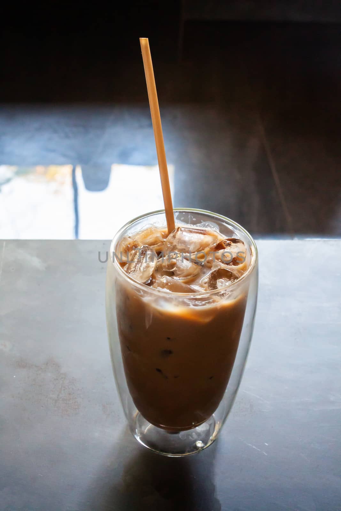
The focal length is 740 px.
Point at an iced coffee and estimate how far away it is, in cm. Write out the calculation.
Pixel: (179, 320)
Edges: (174, 430), (185, 224)
Span in the image = √((185 - 174)² + (430 - 224)²) = 206 px
Physical span ≈ 12.4 cm
Distance from the camera = focal length × physical span / span in the image = 740 × 12.4 / 206 = 44.5 cm
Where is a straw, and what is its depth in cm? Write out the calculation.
Pixel: (158, 132)
Edges: (144, 37), (172, 230)
Span in the image = √((172 - 144)² + (230 - 37)²) = 195 px
Physical span ≈ 11.4 cm
Distance from the camera = focal length × physical span / span in the image = 740 × 11.4 / 195 = 43.3 cm
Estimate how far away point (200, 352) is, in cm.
43.7
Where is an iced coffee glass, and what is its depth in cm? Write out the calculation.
Pixel: (179, 344)
Edges: (171, 454), (189, 209)
Span in the image = √((189 - 171)² + (454 - 209)²) = 246 px
Physical span ≈ 15.1 cm
Distance from the camera = focal length × physical span / span in the image = 740 × 15.1 / 246 = 45.4 cm
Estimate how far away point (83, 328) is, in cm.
55.5
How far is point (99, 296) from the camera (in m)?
0.582
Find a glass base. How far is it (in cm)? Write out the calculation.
Pixel: (174, 438)
Edges: (133, 435), (215, 438)
Span in the image = √((215 - 133)² + (438 - 435)²) = 82 px
Physical span ≈ 5.4 cm
Distance from the camera = focal length × physical span / span in the image = 740 × 5.4 / 82 = 48.7 cm
